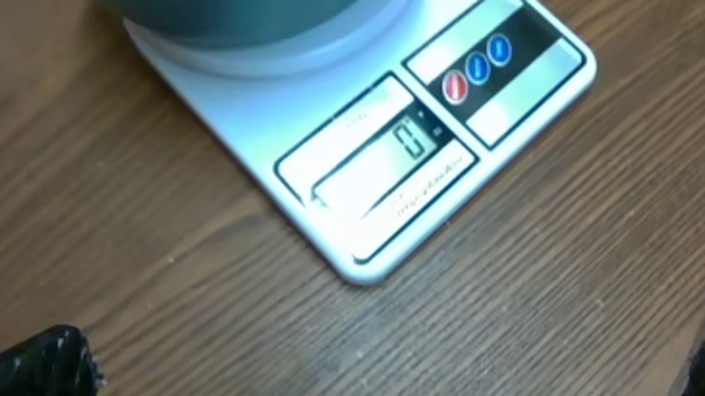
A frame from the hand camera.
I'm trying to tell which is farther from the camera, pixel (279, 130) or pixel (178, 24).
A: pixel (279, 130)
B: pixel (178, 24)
A
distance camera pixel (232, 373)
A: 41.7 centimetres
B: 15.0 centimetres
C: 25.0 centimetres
C
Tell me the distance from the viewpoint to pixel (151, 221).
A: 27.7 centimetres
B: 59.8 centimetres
A
